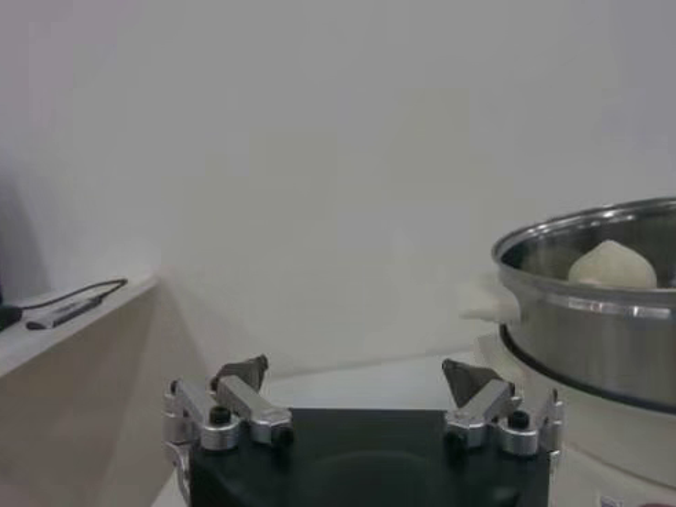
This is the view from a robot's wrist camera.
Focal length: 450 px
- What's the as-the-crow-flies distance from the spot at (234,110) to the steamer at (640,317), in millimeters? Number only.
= 578
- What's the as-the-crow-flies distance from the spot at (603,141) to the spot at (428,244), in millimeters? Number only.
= 277
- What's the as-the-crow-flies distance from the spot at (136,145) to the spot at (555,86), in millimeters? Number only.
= 609
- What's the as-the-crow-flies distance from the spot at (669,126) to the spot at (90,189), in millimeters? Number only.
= 844
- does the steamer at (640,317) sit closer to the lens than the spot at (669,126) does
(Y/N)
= Y
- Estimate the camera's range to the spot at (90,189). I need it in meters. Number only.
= 0.705
